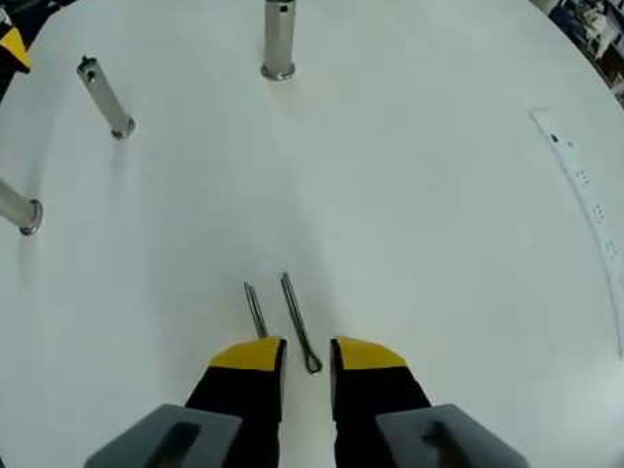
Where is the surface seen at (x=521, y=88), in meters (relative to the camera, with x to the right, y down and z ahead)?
(0.240, -0.154, 0.232)

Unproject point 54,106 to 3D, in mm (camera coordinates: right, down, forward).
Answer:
(-225, -107, 160)

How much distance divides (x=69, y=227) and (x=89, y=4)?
38.2 cm

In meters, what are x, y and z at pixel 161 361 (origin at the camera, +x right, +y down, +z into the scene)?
(-0.072, 0.064, 0.119)

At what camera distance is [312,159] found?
0.164 meters

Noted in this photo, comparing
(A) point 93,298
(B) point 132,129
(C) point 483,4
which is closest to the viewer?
(A) point 93,298

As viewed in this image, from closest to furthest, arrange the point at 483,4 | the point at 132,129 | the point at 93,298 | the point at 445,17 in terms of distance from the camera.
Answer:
the point at 93,298 → the point at 132,129 → the point at 445,17 → the point at 483,4

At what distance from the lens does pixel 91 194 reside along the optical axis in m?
0.141

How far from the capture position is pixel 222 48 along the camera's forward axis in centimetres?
19.2

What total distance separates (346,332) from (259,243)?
62mm

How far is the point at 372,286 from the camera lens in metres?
0.144

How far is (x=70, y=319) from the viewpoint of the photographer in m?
0.116

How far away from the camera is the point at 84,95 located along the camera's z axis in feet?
0.544

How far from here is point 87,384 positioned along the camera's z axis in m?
0.106

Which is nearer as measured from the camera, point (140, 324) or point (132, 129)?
point (140, 324)

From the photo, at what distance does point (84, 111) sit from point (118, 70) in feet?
0.161

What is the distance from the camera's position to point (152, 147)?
0.156m

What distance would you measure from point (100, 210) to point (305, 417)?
15.9 centimetres

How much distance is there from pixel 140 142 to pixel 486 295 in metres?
0.235

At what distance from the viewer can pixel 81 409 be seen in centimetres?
10.0

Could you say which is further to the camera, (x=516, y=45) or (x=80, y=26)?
(x=516, y=45)

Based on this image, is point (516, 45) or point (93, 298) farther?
point (516, 45)

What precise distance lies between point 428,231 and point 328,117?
0.094 m
